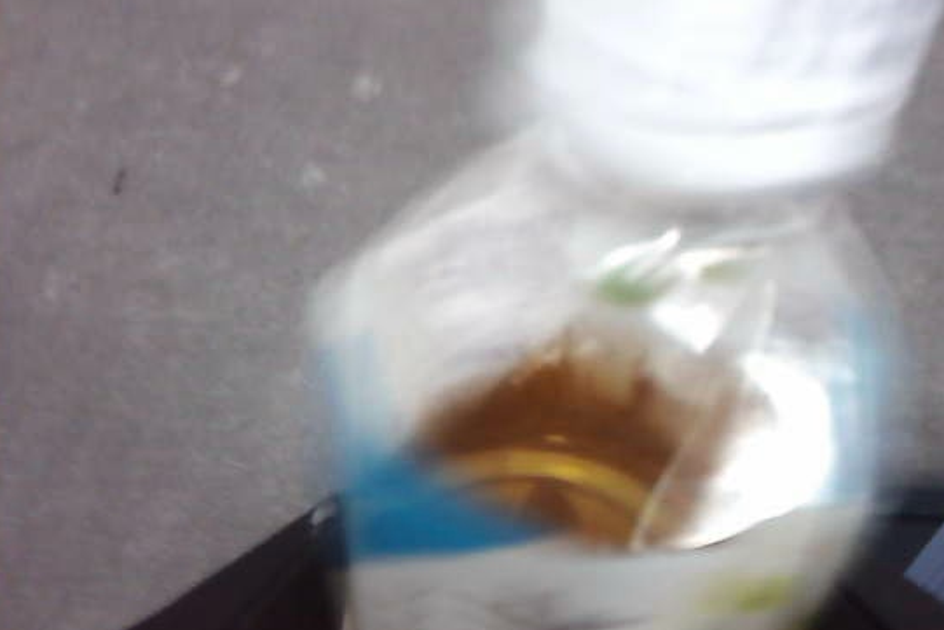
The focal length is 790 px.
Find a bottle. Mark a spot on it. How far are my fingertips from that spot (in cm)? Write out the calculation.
Where the fingertips would meet: at (560, 513), depth ~ 12.3 cm
Bottle: at (604, 356), depth ~ 17.3 cm
Ahead = object depth - fingertip depth = 17.3 - 12.3 = 5.0 cm
Right of the fingertips ~ 1.0 cm
Down from the fingertips ~ -2.2 cm
Distance = sqrt(ahead**2 + right**2 + down**2) = sqrt(5.0**2 + 1.0**2 + (-2.2)**2) = 5.6 cm
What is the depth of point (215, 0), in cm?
44.7
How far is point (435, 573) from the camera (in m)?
0.097
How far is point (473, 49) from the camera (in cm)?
44.8
